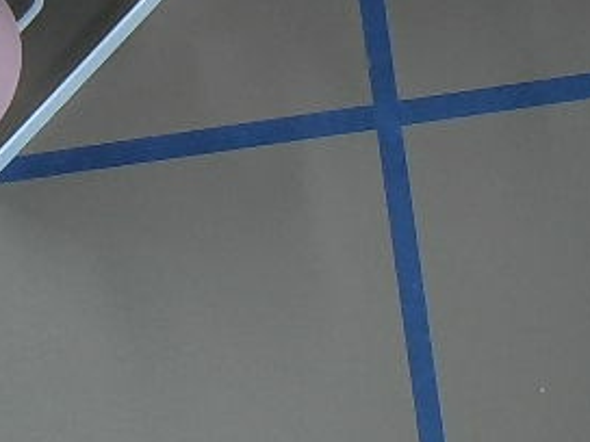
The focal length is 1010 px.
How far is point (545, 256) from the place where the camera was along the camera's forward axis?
1.283 feet

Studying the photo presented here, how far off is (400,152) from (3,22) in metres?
0.154

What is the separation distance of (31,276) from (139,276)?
0.044 m

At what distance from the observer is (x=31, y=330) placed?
412 mm

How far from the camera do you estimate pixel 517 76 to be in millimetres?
394

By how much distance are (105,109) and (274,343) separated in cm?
11.6

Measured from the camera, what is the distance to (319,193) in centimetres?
40.1

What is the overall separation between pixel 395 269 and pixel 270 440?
0.085 m

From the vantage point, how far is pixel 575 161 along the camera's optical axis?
0.390 m

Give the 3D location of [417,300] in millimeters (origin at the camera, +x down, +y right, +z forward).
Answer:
(31, 48, 396)

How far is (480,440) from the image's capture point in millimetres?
393

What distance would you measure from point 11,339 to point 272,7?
0.170 m

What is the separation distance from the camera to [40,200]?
41.3 cm

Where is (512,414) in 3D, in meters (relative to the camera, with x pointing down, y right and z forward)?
(0.076, 0.086, 0.391)

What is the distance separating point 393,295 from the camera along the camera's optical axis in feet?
1.302

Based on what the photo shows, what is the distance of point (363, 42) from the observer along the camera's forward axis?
40.0cm

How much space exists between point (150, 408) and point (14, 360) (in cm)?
5.9

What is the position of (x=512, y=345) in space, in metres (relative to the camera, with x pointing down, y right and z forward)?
(0.049, 0.086, 0.392)
